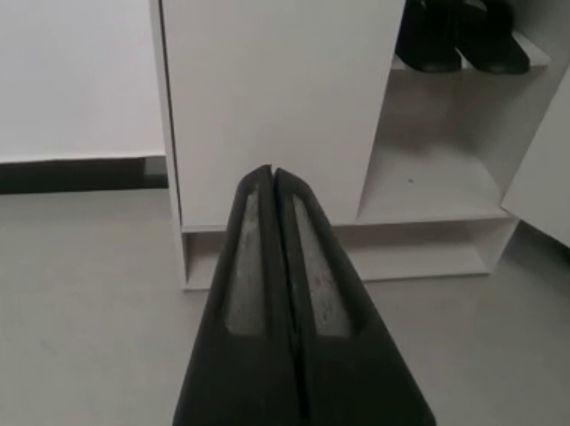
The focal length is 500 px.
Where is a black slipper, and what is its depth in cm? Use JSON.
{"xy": [481, 11], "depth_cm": 62.1}
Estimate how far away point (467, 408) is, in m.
0.609
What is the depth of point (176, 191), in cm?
58.2
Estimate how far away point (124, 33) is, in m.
0.716
